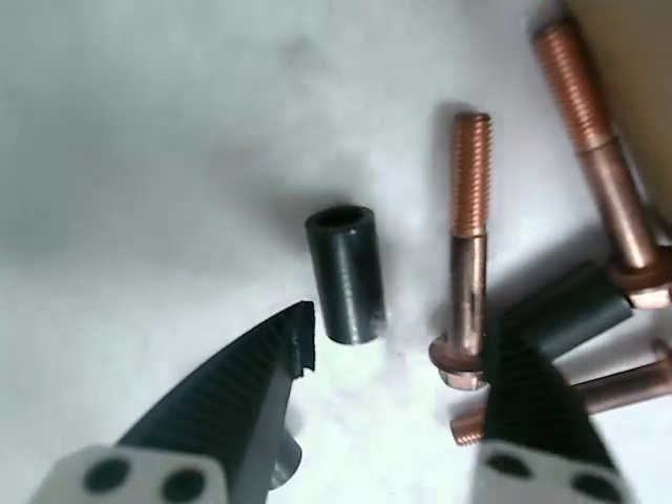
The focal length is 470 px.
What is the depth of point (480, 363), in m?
0.13
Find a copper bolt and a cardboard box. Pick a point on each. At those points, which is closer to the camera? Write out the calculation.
Copper bolt: at (469, 242), depth ≈ 12.0 cm
Cardboard box: at (642, 63), depth ≈ 9.7 cm
Comparison: 9.7 < 12.0
Answer: cardboard box
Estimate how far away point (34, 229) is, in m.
0.13
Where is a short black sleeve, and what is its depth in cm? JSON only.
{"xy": [344, 275], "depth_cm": 11.9}
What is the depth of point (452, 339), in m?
0.13
